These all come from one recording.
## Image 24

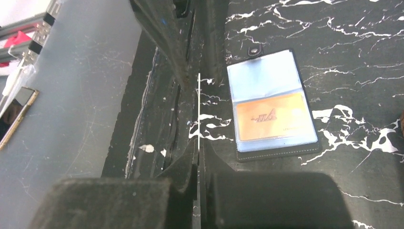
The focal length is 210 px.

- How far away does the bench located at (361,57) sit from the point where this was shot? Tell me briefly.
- About 26.6 cm from the camera.
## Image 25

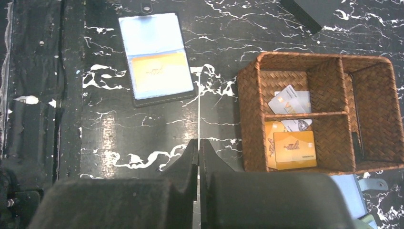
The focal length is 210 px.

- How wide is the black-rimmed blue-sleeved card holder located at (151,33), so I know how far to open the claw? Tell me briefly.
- About 9.6 cm.
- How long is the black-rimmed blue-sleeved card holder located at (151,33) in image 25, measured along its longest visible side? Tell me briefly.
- Around 14.7 cm long.
